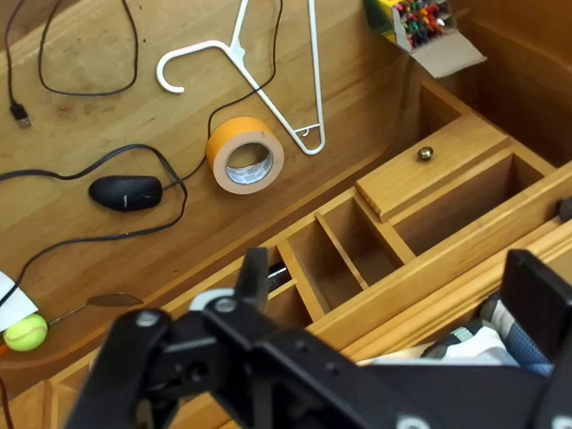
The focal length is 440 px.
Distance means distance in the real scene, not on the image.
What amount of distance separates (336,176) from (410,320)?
430mm

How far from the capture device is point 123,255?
784 millimetres

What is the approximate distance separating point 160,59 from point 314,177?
13.78 inches

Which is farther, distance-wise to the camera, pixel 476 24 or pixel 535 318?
pixel 476 24

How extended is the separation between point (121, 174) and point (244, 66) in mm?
252

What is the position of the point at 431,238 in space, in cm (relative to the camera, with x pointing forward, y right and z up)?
(65.2, 21.9, -3.6)

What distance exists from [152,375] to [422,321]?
0.407 m

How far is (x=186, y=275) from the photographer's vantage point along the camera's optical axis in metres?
0.857

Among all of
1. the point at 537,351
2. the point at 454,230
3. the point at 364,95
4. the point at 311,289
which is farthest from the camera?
the point at 364,95

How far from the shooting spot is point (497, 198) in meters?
0.649

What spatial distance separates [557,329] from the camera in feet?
0.405

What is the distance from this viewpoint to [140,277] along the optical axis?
0.831 m

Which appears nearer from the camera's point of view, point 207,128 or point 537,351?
point 537,351

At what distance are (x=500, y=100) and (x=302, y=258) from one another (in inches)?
17.09

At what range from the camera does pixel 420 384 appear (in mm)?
89

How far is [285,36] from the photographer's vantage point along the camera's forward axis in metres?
0.642

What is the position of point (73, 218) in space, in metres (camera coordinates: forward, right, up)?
(0.706, -0.336, -0.007)

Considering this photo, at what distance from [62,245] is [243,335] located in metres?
0.721

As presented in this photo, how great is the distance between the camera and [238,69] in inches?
25.51

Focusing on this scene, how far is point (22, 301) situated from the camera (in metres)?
0.747

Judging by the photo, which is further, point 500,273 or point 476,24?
point 476,24

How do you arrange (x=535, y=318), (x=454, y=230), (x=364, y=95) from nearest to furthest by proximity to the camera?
1. (x=535, y=318)
2. (x=454, y=230)
3. (x=364, y=95)

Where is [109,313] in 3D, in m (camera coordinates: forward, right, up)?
(0.858, -0.340, -0.191)
